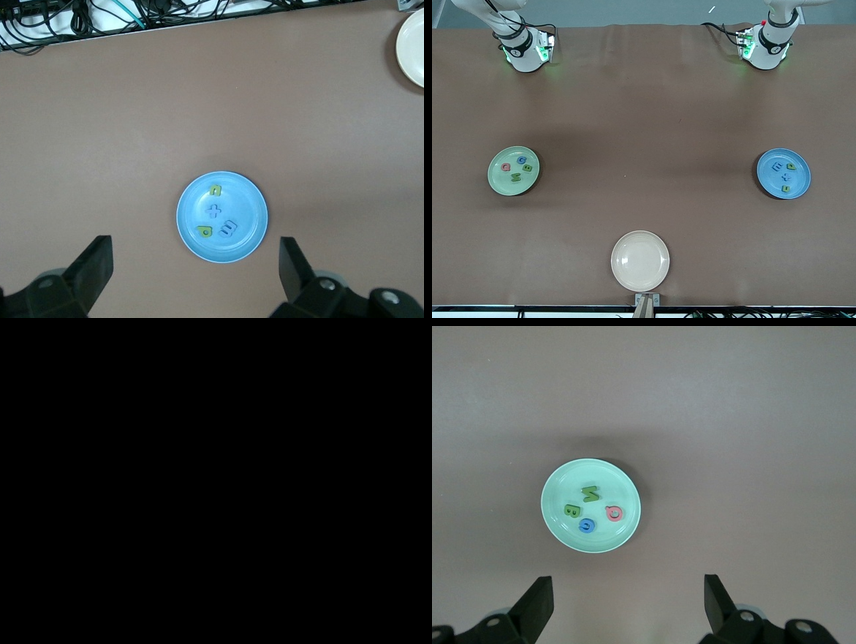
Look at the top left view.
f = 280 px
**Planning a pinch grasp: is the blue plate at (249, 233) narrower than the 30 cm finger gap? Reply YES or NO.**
YES

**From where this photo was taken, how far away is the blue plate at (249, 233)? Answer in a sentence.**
The blue plate at (249, 233) lies at roughly 63.1 cm from the camera.

